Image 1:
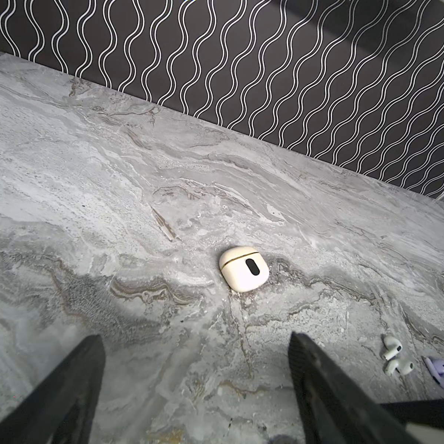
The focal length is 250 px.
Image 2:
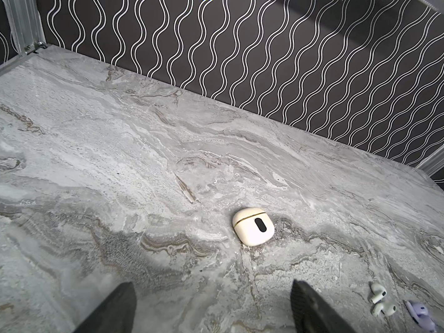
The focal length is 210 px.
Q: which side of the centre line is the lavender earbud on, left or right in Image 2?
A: right
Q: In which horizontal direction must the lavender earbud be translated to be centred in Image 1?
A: left
